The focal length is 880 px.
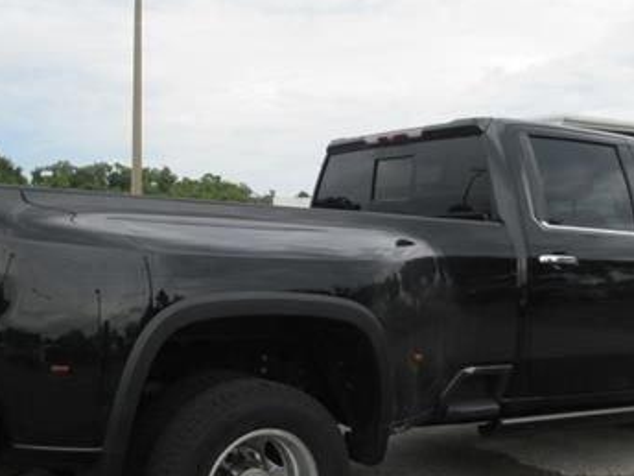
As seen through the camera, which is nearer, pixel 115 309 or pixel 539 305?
pixel 115 309

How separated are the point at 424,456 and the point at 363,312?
2.20 meters

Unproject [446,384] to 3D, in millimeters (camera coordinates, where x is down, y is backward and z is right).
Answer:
(638, -3785, 566)

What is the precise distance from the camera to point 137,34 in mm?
14622

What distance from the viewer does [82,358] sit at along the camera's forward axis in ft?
9.30

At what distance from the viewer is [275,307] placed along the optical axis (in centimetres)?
314

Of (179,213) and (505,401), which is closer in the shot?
(179,213)

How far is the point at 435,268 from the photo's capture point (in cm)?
369

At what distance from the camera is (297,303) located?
3188 millimetres

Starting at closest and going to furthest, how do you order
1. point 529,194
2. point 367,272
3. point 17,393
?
1. point 17,393
2. point 367,272
3. point 529,194

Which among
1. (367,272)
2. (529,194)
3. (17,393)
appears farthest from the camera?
(529,194)

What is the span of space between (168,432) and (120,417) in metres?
0.19

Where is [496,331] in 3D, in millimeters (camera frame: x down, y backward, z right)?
(417, -3897, 805)

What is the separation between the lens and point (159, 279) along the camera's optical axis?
295 centimetres

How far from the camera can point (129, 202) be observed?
304 cm

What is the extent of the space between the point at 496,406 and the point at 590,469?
135cm

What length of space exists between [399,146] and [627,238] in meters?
1.27

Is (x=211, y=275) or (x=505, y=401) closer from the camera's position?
(x=211, y=275)

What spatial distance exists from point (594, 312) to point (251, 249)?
192 cm

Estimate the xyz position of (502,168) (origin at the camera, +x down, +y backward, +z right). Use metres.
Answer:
(-0.32, -4.11, 0.87)

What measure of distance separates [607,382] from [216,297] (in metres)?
2.27

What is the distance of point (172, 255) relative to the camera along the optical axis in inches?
118

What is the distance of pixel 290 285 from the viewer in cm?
321
